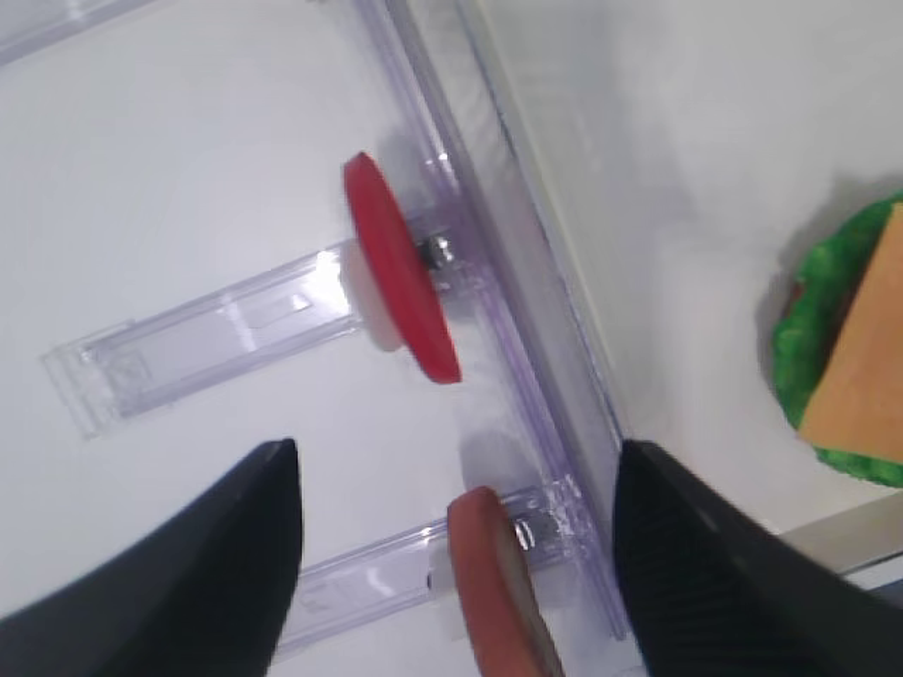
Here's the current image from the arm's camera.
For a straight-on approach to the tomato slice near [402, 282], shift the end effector 1.4 centimeters left and 0.7 centimeters up.
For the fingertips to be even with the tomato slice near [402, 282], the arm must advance 7.8 centimeters.
